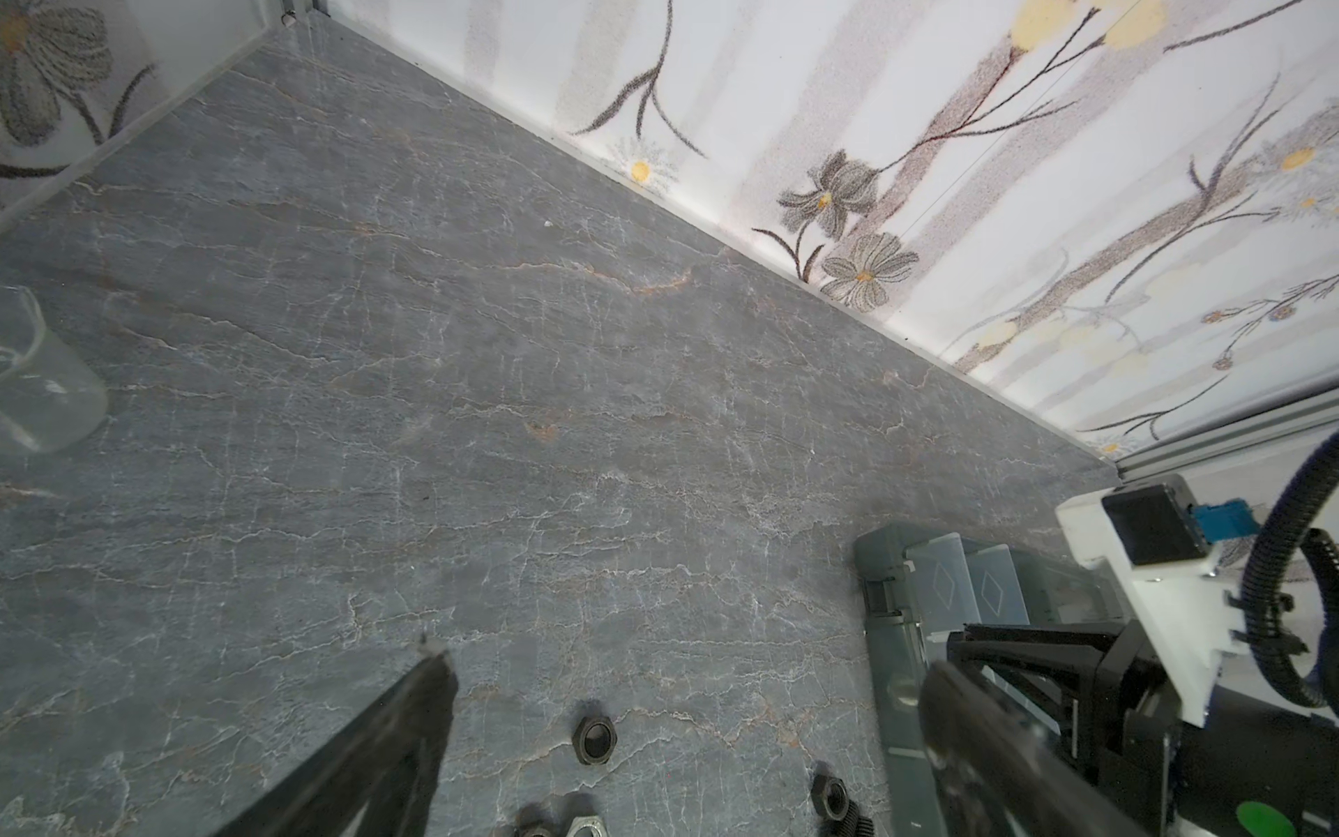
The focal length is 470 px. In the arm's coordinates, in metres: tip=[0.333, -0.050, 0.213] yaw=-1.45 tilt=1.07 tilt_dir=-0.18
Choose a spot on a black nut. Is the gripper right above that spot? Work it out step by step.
Black nut: pixel (593, 739)
Spot straight below the gripper: (504, 693)
Offset right in the picture ~ 0.051 m
Offset up in the picture ~ -0.019 m
Picture right, in the arm's axes = (cos(yaw), sin(yaw)) = (cos(-1.45), sin(-1.45)) = (0.121, -0.993)
Picture up, in the arm's axes = (-sin(yaw), cos(yaw)) = (0.993, 0.121)
Move = offset right * picture right + offset up * picture up = 0.051 * (0.121, -0.993) + (-0.019) * (0.993, 0.121) = (-0.013, -0.053) m
New position = tip + move = (0.333, -0.050) + (-0.013, -0.053) = (0.320, -0.103) m
Length of the move = sqrt((-0.013)**2 + (-0.053)**2) = 0.055 m
Lined up (within 0.02 m)? 0.055 >= 0.02, so no
